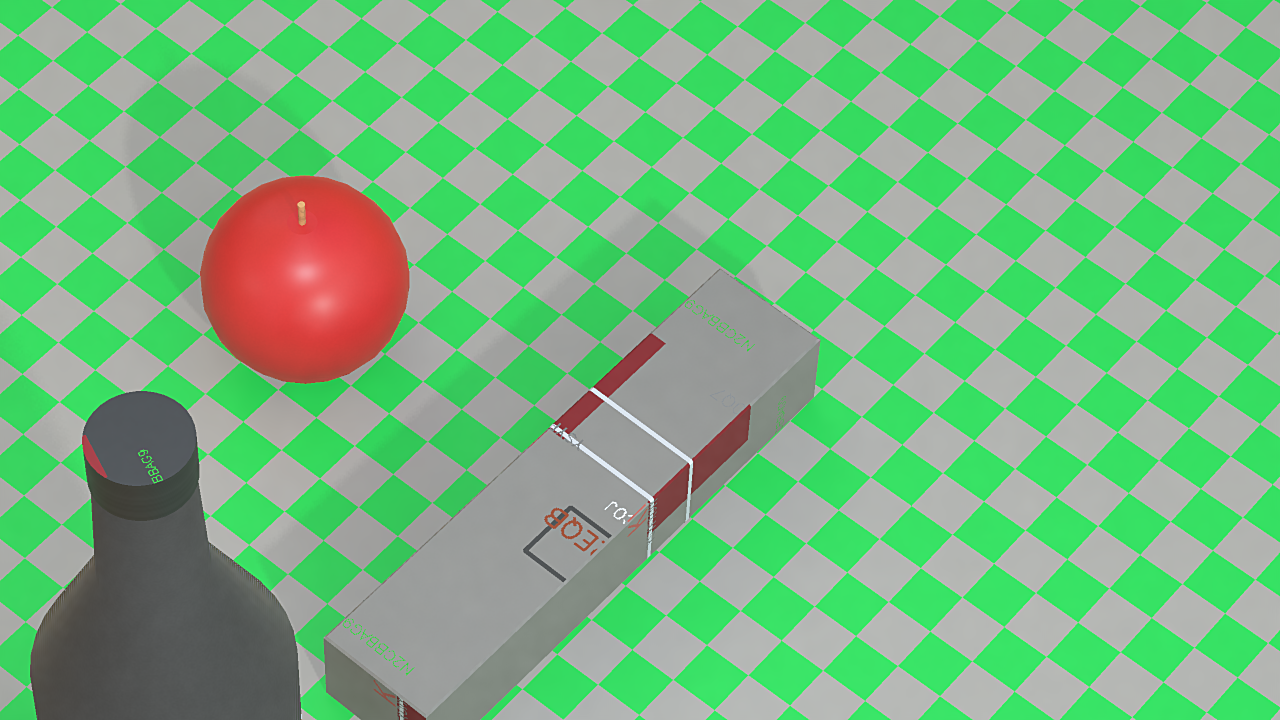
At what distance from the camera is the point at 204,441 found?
1506 millimetres

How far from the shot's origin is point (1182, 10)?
5.349ft

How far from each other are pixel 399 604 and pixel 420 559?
0.73 inches

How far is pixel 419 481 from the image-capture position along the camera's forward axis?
4.920 ft

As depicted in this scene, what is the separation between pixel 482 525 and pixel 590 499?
3.7 cm

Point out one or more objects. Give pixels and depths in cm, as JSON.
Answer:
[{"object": "box", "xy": [575, 512], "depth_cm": 145.1}]

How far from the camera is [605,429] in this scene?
4.824 ft

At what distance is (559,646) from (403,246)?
0.15m

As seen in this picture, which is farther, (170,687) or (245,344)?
(245,344)

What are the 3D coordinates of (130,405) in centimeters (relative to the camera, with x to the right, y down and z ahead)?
(-13.5, 1.2, 115.2)

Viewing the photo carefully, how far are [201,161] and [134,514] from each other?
442 millimetres

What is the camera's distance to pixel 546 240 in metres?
1.56

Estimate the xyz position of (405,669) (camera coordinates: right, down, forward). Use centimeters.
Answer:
(-7.6, 10.0, 141.4)

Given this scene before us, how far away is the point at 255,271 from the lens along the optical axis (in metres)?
1.47

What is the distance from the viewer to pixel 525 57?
1.61 m

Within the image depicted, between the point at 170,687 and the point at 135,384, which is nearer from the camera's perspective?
the point at 170,687

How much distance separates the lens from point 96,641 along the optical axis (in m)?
1.20
